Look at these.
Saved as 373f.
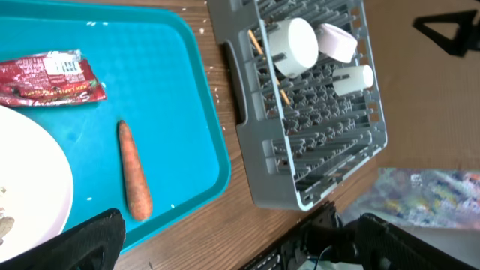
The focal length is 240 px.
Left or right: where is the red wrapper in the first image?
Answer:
left
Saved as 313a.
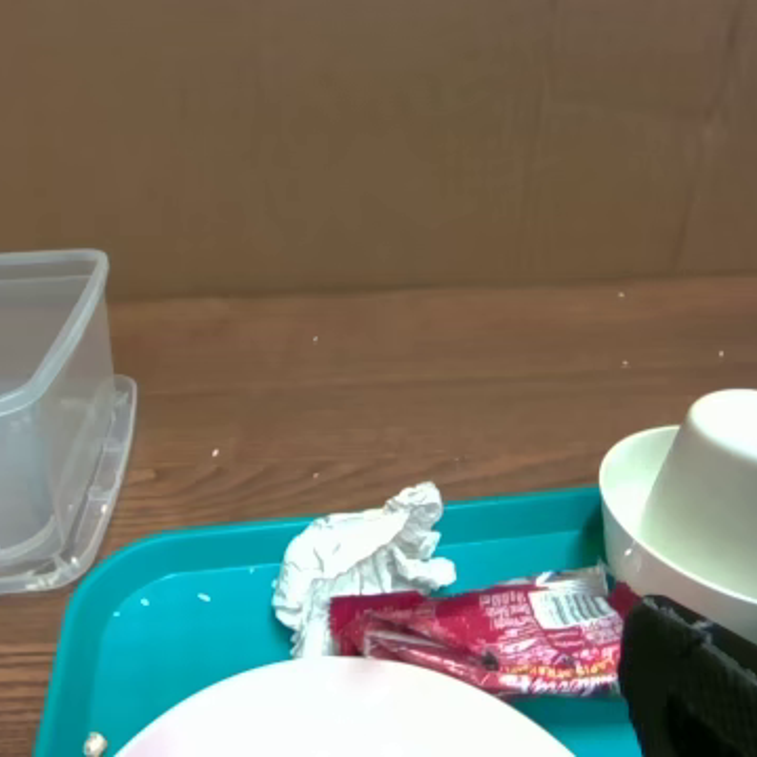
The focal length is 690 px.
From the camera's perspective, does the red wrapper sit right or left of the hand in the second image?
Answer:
right
